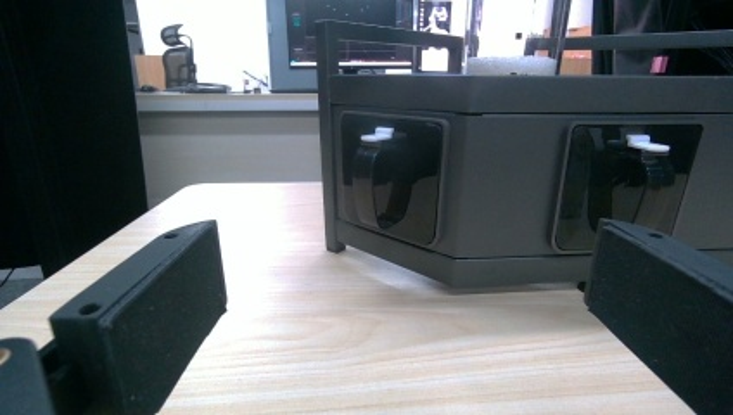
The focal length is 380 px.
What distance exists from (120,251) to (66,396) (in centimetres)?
24.4

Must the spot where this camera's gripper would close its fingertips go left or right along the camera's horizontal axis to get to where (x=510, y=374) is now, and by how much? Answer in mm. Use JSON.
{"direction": "right", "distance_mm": 47}

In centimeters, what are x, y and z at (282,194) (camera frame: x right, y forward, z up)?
(-9.5, 42.7, 1.6)

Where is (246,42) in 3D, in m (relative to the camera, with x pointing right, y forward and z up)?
(-0.871, 2.717, 1.205)

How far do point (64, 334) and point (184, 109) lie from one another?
5.362 feet

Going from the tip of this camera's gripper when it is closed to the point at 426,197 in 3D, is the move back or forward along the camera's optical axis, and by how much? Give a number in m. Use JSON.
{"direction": "forward", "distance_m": 0.078}

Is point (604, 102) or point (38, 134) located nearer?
point (604, 102)

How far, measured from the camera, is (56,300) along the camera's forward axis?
0.199m

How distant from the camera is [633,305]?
0.082 m

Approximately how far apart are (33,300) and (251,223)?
154mm

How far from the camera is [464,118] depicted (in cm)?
17.0

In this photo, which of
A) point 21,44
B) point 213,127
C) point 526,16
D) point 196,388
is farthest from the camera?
point 213,127

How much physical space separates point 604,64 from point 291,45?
1.483m

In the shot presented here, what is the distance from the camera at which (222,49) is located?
2735 millimetres

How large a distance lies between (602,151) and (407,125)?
9.4 cm

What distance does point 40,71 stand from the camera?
1.111m

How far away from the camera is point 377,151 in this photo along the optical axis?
0.604 feet

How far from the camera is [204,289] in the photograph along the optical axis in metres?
0.086

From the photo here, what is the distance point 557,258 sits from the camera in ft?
0.647

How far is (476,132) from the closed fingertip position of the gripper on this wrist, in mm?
83

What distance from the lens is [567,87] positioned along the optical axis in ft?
0.561

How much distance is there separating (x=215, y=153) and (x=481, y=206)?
154.5 cm

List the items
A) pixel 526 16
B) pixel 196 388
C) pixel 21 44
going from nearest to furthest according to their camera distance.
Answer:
pixel 196 388, pixel 526 16, pixel 21 44

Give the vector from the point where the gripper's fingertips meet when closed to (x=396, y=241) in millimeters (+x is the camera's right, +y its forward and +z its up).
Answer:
(8, 101, -11)

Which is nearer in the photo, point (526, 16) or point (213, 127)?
point (526, 16)

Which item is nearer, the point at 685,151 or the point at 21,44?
the point at 685,151

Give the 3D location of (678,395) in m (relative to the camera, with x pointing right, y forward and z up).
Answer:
(0.060, 0.072, -0.036)
